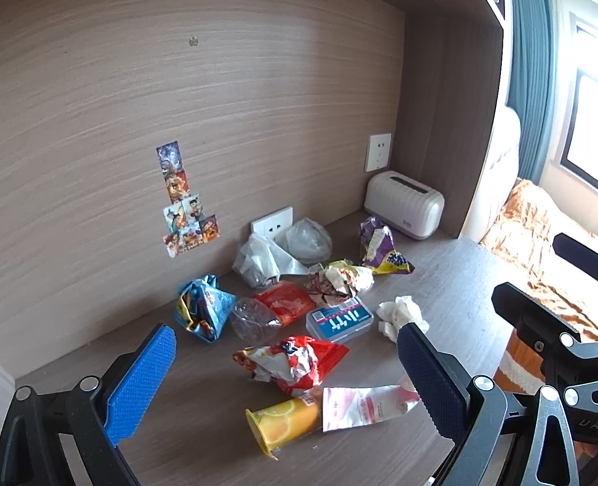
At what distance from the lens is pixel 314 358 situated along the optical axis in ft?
0.955

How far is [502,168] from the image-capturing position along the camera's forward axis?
3.291 feet

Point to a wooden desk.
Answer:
[202, 465]

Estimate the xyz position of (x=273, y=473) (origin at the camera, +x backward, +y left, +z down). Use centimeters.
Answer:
(-21.3, 2.3, 24.5)

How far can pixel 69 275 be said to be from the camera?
25.9 centimetres

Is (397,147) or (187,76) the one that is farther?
(397,147)

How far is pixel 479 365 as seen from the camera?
31.6 cm

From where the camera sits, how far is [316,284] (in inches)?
13.70

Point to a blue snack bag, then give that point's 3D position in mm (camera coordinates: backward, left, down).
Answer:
[205, 307], at (-318, 116, 79)

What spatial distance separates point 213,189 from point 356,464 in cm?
39.3

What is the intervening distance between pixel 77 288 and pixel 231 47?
0.373 meters

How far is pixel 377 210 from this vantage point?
603 mm

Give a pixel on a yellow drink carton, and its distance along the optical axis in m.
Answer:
[283,421], 0.227 m

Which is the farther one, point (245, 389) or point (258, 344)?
point (258, 344)

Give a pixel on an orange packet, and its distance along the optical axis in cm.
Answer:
(284, 300), 36.4 cm

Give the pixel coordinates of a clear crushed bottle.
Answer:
[254,317]

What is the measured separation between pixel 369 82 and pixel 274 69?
0.747 feet

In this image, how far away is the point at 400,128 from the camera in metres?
0.582

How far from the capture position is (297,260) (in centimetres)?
47.2

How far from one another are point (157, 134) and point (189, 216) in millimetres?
126

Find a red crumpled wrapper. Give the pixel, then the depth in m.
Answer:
(296,362), 0.262 m

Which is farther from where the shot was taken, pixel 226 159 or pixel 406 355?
pixel 226 159

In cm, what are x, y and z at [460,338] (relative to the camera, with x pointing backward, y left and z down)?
(-35.9, -25.9, 14.8)
